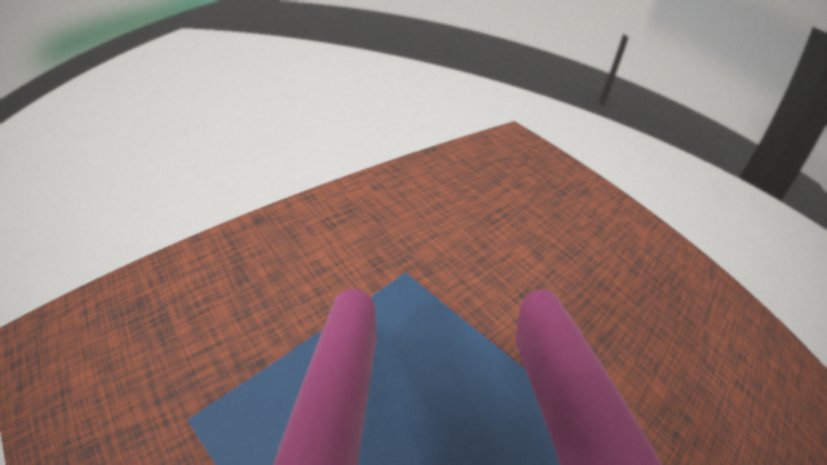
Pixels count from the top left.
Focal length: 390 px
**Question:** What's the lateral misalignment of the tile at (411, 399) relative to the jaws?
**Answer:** 1.1 centimeters left

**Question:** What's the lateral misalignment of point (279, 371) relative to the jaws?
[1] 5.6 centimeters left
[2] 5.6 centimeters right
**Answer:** [1] 5.6 centimeters left

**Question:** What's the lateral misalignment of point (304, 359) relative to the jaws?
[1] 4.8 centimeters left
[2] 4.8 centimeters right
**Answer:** [1] 4.8 centimeters left

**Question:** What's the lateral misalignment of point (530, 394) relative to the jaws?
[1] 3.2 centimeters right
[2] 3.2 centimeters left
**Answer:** [1] 3.2 centimeters right

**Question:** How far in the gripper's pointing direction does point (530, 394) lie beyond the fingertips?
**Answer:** 0.7 centimeters

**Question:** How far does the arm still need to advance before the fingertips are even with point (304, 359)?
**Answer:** 1.1 centimeters

